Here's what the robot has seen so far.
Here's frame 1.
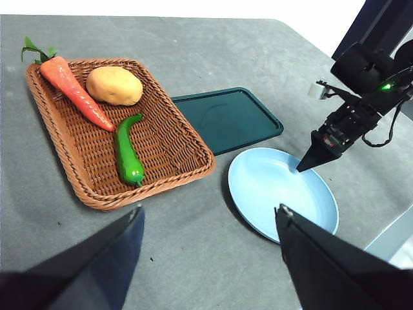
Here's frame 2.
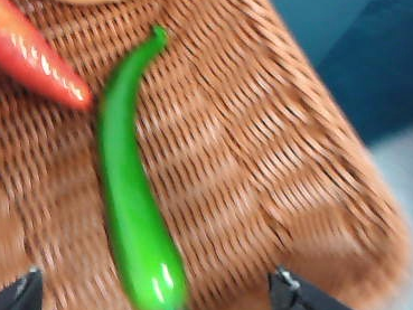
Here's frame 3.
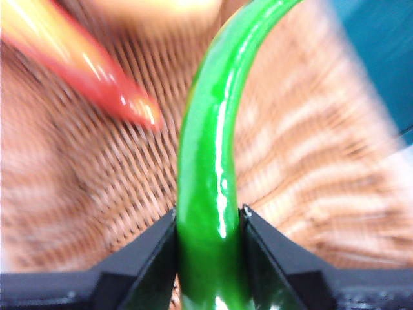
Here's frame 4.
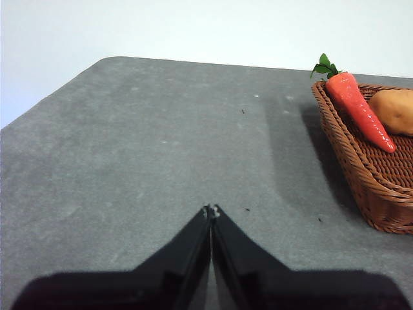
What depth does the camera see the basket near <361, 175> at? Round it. Maybe 10 inches.
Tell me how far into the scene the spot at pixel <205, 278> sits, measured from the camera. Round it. 5 inches from the camera.
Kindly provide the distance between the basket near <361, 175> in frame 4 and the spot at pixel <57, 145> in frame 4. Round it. The distance is about 14 inches.
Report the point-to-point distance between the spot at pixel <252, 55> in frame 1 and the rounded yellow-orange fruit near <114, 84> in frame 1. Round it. Close to 20 inches.
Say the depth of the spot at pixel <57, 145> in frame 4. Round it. Approximately 15 inches.
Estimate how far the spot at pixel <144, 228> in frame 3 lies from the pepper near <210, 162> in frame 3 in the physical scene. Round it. Best guess: 4 inches.
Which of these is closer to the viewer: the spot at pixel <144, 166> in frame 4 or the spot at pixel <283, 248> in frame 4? The spot at pixel <283, 248> in frame 4, it seems.
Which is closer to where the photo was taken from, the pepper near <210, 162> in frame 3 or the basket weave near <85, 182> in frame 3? Looks like the pepper.
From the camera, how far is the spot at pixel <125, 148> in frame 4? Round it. Estimated at 15 inches.
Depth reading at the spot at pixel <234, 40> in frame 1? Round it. The spot at pixel <234, 40> in frame 1 sits about 36 inches away.
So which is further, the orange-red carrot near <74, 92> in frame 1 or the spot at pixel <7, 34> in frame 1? My answer is the spot at pixel <7, 34> in frame 1.
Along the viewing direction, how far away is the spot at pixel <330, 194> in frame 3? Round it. 7 inches or so.
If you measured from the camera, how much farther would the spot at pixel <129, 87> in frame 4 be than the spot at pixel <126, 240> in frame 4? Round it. The gap is 12 inches.
